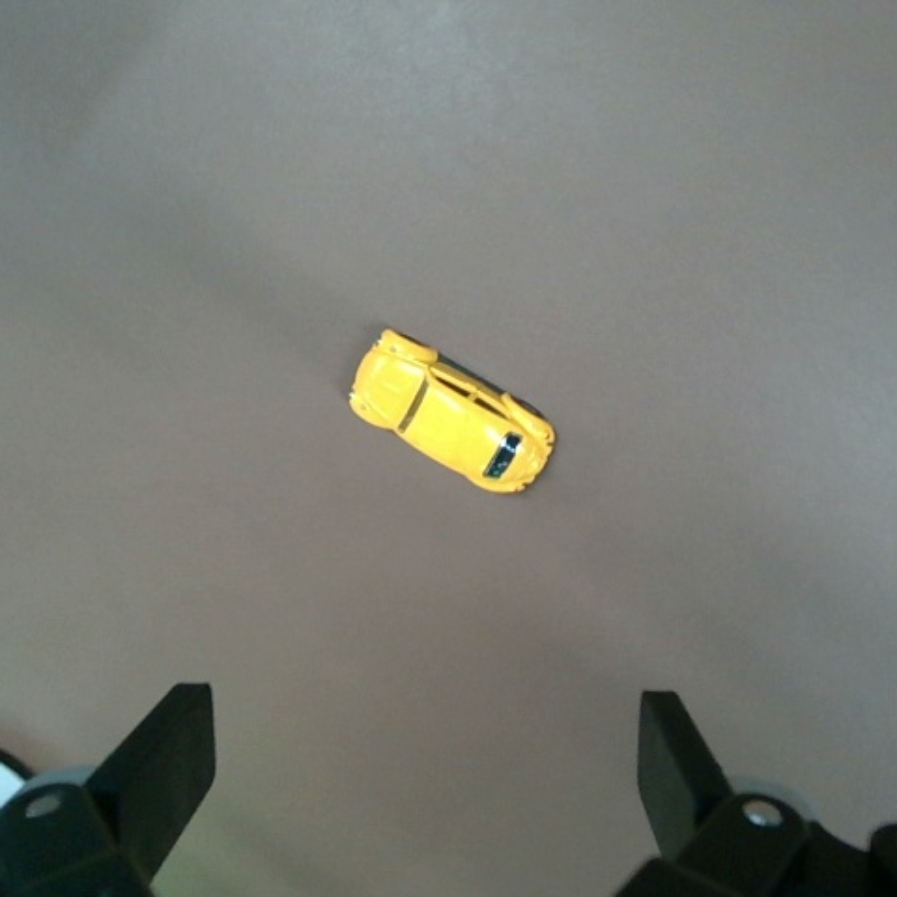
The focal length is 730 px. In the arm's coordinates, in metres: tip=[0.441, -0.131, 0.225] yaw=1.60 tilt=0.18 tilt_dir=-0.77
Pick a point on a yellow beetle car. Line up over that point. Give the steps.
Yellow beetle car: at (412, 391)
Going straight down, the gripper lands at: (505, 491)
Error right in the picture ≈ -0.046 m
Error up in the picture ≈ 0.051 m
Picture right, in the arm's axes = (cos(yaw), sin(yaw)) = (cos(1.60), sin(1.60)) = (-0.029, 1.000)
Picture up, in the arm's axes = (-sin(yaw), cos(yaw)) = (-1.000, -0.029)
Move = error right · picture right + error up · picture up = -0.046 · (-0.029, 1.000) + 0.051 · (-1.000, -0.029) = (-0.050, -0.047) m
New position = tip + move = (0.441, -0.131) + (-0.050, -0.047) = (0.391, -0.178) m
Length of the move = √((-0.050)² + (-0.047)²) = 0.069 m
Lined up already (within 0.02 m)? 0.069 ≥ 0.02, so no
